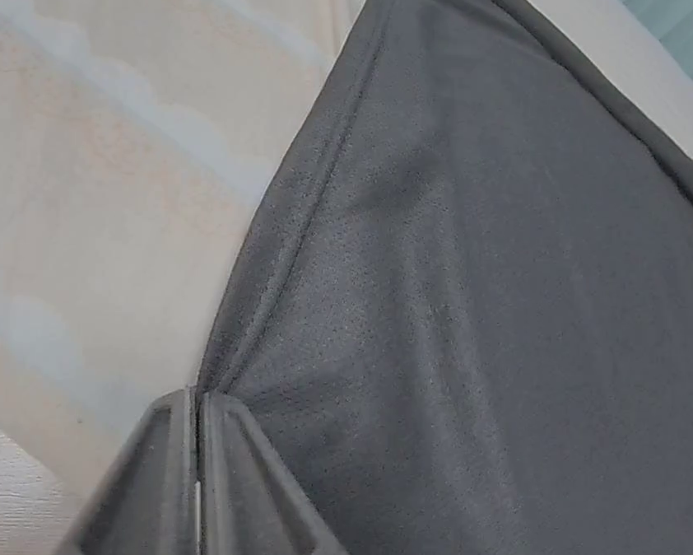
The range from the camera to pixel 2,54 is 3.6 inches.
Between pixel 455,39 and pixel 2,54, the distance is 9.0 inches.
The Euclidean distance from pixel 171,39 to pixel 567,158 measures 8.6 inches.
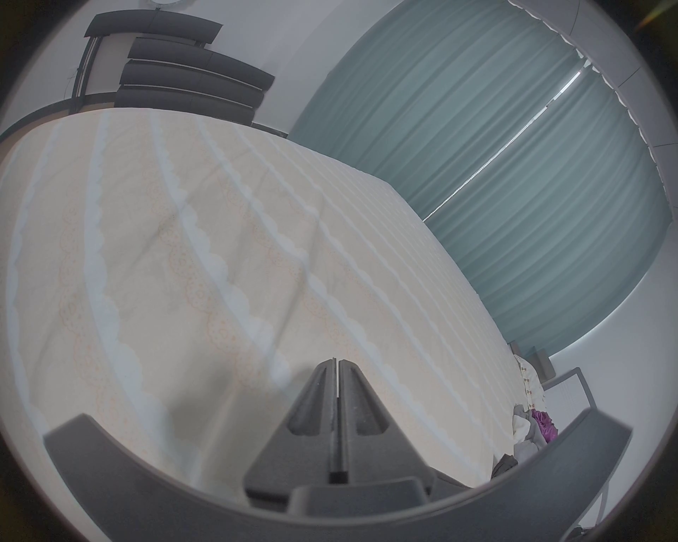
The range from the camera to pixel 340,275 is 7.9 inches.
Between pixel 358,243 and pixel 207,313, the distance is 8.7 inches.
The Euclidean distance from pixel 268,332 to pixel 416,266 measures 14.4 inches.
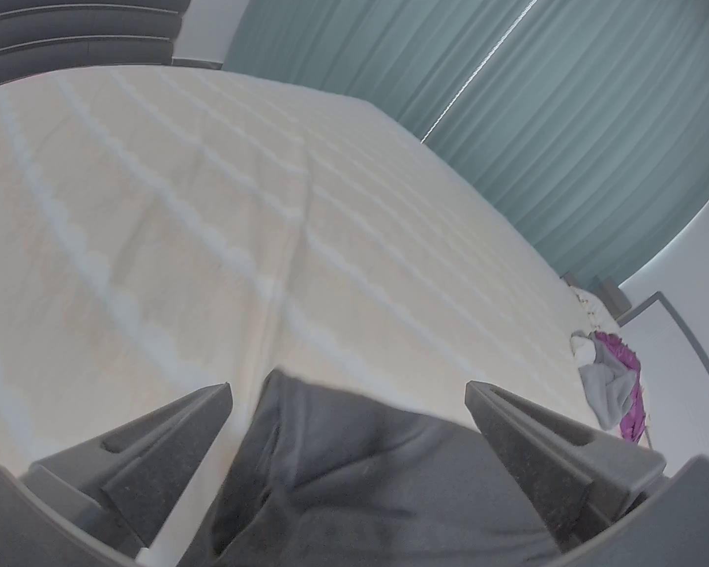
The range from the camera to pixel 431,268 is 12.5 inches.
Between pixel 387,156 and pixel 180,447, the distance is 23.9 inches.
The Euclidean distance from pixel 431,268 to pixel 230,114 measures 13.5 inches.
